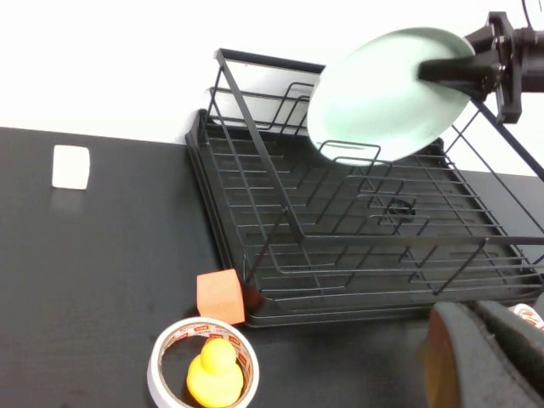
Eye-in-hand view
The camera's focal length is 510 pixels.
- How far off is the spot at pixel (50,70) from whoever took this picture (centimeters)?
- It's roughly 59.3 centimeters from the lens.
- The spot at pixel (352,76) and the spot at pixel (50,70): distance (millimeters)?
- 343 millimeters
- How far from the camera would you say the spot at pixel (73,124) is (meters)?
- Approximately 0.648 meters.
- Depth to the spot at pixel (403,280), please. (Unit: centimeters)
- Estimated at 64.4 centimeters.
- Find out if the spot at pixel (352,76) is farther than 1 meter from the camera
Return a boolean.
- False
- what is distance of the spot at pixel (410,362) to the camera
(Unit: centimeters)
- About 55.2 centimeters from the camera.
